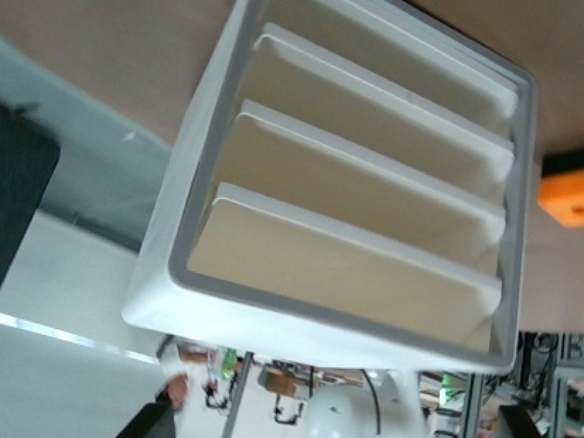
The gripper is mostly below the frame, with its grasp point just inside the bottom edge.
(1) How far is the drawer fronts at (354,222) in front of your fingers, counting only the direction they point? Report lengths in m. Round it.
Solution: 0.27 m.
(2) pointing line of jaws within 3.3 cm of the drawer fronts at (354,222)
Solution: No.
